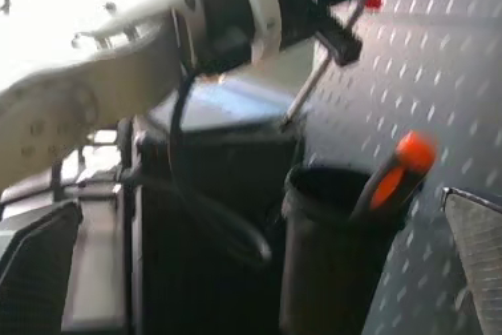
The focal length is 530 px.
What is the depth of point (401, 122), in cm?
42.2
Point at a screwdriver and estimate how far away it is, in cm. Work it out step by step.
Location: (400, 176)
Edges: (369, 213), (428, 139)
Apparent size = √((428 - 369)² + (213 - 139)²) = 95 px
Physical size ≈ 5.6 cm
Distance = focal length × physical size / apparent size = 530 × 5.6 / 95 = 31.2 cm
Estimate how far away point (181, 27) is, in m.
0.223
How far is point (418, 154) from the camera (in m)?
0.293
